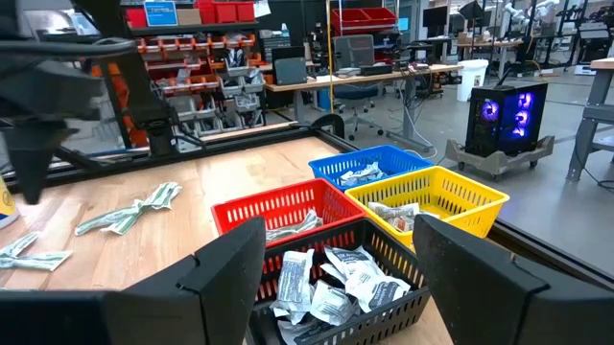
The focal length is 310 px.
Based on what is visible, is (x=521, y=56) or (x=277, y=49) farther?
(x=521, y=56)

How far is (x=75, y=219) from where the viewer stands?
487mm

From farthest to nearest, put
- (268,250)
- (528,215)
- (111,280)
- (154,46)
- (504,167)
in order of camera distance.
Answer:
(504,167)
(154,46)
(528,215)
(111,280)
(268,250)

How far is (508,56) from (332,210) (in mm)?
5599

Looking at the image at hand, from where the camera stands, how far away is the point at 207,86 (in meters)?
2.209

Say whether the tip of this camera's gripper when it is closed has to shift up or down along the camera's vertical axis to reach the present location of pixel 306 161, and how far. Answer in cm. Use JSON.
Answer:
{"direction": "up", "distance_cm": 4.8}

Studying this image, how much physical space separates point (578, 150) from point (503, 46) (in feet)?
10.187

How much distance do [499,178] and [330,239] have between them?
7.723 feet

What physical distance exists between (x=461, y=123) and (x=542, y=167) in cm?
120.6

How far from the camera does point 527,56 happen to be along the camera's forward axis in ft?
15.556

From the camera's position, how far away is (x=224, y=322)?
0.070 meters

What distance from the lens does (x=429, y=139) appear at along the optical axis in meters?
3.013

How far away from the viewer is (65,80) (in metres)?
0.236

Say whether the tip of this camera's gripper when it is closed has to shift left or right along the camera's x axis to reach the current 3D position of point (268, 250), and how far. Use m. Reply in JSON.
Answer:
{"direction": "left", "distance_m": 0.048}

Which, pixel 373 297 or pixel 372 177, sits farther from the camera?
pixel 372 177

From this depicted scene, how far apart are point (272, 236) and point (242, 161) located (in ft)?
1.041

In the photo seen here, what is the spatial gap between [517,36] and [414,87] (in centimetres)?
284.1

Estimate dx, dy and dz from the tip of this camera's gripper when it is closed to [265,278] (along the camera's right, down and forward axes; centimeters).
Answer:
(-5.1, 7.9, 18.7)

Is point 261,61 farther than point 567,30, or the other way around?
point 567,30

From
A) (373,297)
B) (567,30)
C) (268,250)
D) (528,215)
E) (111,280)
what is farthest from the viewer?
(567,30)

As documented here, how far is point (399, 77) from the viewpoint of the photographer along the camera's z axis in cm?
257.1

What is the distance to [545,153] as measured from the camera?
7.729 ft

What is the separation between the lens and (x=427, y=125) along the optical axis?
11.380 ft

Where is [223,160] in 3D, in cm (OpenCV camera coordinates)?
(-18.8, -3.3, 69.3)

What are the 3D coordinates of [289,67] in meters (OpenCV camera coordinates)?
(-0.140, -0.813, 2.344)

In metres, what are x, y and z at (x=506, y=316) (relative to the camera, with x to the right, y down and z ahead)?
(0.041, 0.029, 0.063)

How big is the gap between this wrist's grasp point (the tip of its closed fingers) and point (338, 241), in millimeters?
217
